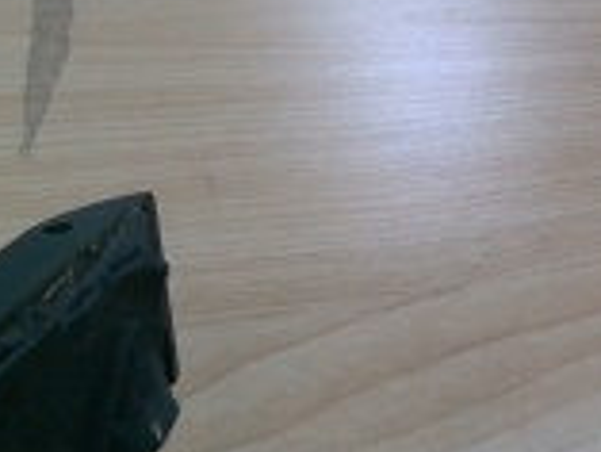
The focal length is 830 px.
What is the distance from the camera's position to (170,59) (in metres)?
0.210

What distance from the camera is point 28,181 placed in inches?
7.12

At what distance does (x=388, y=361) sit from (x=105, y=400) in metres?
0.072

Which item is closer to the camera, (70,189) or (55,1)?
(70,189)

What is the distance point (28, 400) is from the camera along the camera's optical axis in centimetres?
7.1

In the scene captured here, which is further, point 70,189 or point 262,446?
point 70,189

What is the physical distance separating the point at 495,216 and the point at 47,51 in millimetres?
114

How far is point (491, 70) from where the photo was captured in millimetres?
206

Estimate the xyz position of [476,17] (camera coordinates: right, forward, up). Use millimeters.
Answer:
(48, 224, 58)

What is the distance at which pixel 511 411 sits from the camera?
13.7 cm

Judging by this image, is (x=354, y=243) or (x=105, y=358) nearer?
(x=105, y=358)

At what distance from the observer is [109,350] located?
0.083 meters

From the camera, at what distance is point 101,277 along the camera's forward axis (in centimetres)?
8.2

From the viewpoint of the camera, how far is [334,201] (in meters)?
0.174

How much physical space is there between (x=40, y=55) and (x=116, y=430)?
0.478ft

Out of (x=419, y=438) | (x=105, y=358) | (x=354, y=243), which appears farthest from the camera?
(x=354, y=243)

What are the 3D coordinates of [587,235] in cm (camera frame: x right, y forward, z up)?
(5.9, 16.5, -0.2)

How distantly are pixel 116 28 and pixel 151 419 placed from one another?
0.149 m

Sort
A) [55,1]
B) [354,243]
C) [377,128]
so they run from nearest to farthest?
[354,243]
[377,128]
[55,1]

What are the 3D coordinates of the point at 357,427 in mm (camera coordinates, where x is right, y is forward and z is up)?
(10, 137, -33)

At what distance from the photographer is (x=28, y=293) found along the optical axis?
7.4cm

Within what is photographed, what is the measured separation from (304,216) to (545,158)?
0.057 meters

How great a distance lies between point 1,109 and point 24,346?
0.451ft
